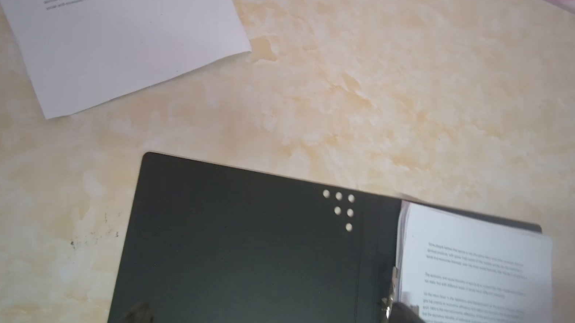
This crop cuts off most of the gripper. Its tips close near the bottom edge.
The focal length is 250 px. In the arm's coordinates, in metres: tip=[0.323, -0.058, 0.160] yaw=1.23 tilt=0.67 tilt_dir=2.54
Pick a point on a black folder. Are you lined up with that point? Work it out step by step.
Black folder: pixel (261, 276)
Where the gripper would land if it went straight down: (235, 260)
Error right in the image ≈ 0.025 m
Error up in the image ≈ -0.014 m
Image right, in the arm's axes = (cos(yaw), sin(yaw)) = (cos(1.23), sin(1.23)) = (0.334, 0.942)
Image up, in the arm's axes = (-sin(yaw), cos(yaw)) = (-0.942, 0.334)
Move = error right · image right + error up · image up = 0.025 · (0.334, 0.942) + (-0.014) · (-0.942, 0.334) = (0.022, 0.019) m
New position = tip + move = (0.323, -0.058) + (0.022, 0.019) = (0.345, -0.039) m
Distance to move = √(0.022² + 0.019²) = 0.029 m
Lined up (within 0.02 m)? 0.029 ≥ 0.02, so no
